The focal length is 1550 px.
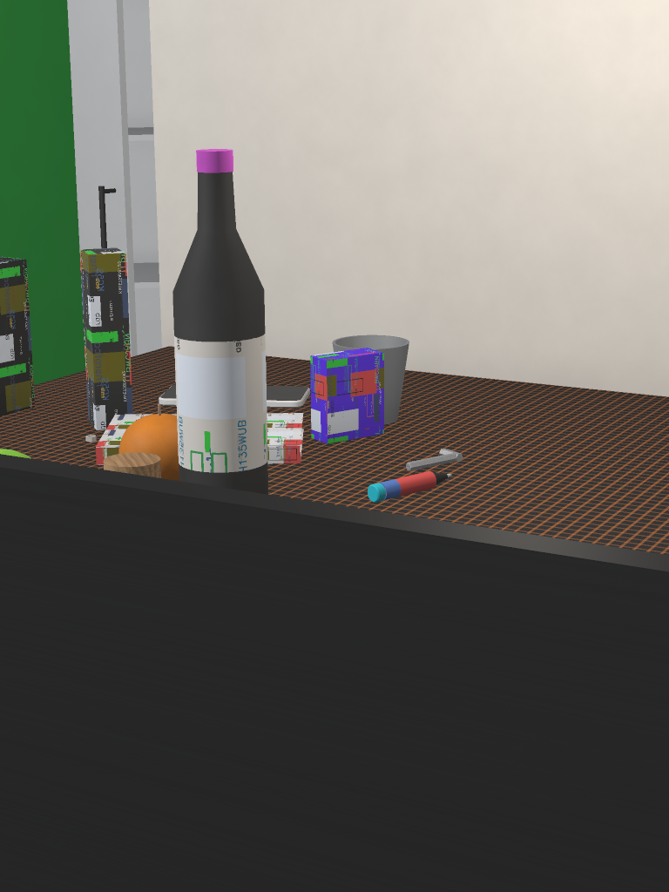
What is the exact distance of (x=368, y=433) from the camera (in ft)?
5.134

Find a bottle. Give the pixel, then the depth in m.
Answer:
(220,344), 1.263 m

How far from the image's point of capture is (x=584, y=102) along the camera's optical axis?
67.13 inches

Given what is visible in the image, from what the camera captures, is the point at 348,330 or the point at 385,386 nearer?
the point at 385,386

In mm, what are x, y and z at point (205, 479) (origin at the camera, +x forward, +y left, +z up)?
(1294, 108, -28)

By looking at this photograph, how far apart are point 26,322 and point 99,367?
0.143 m

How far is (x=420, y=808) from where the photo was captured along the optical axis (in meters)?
0.695

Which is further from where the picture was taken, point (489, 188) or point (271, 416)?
point (489, 188)

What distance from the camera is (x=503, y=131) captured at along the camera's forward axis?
5.769 ft

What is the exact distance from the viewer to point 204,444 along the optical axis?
1286 millimetres

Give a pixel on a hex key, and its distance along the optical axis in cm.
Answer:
[435, 461], 145.5 cm

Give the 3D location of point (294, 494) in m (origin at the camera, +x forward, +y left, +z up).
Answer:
(1.369, 0.035, -0.043)

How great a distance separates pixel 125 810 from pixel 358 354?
0.815 meters

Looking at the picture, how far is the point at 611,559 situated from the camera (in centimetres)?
62.6

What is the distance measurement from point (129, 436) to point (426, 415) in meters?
0.412

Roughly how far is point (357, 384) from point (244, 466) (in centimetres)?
28.0

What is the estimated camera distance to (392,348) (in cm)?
158.9

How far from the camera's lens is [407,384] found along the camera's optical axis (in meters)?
1.808

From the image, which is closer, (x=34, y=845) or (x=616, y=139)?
(x=34, y=845)
